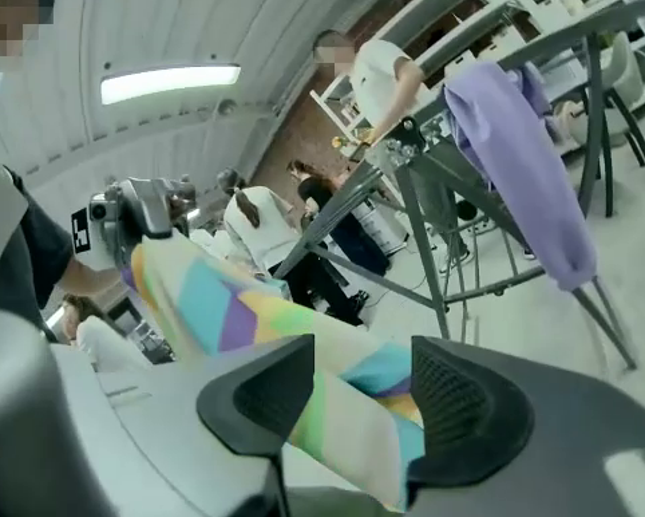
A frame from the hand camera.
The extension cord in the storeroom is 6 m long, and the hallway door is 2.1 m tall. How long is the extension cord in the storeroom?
The extension cord in the storeroom is 6 m long.
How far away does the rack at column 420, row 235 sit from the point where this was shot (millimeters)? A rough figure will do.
319 mm
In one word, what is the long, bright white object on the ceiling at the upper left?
Light
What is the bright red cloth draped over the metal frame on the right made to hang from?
That cloth is purple, not red; it hangs from a metal bar.
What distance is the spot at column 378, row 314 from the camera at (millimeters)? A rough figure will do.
1608 mm
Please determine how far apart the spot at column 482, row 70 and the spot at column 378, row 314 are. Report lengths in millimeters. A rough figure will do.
1653 mm
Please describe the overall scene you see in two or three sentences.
You are in a busy indoor workspace with a pale ceiling, where several people are standing or working in the background. A multicoloured patterned cloth is stretched out in front of your dark gripper jaws, and a purple cloth hangs over a metal frame on the right. Shelves holding various items stand along the far wall.
